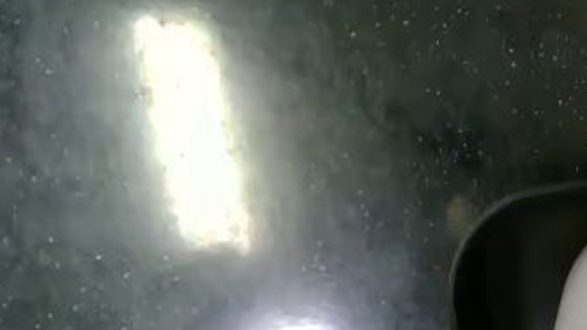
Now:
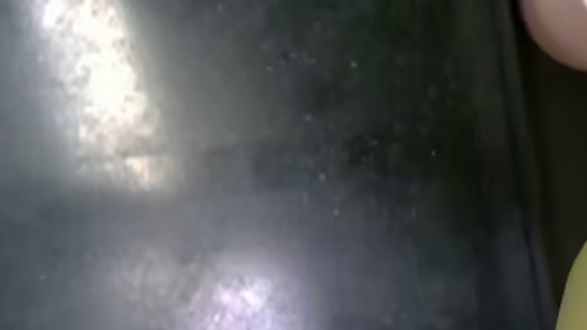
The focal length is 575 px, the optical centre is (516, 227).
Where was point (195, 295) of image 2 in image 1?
out of view
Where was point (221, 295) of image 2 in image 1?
out of view
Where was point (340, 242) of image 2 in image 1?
out of view
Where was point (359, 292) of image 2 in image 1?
out of view
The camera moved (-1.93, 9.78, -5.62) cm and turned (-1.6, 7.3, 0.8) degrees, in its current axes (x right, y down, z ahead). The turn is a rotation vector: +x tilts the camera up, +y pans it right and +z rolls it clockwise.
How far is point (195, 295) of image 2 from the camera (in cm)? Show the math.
Same point in image 1: out of view, so can't triangulate
Estimated depth ~ 20.1 cm
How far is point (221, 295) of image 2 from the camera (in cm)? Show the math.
Same point in image 1: out of view, so can't triangulate
Estimated depth ~ 20.4 cm
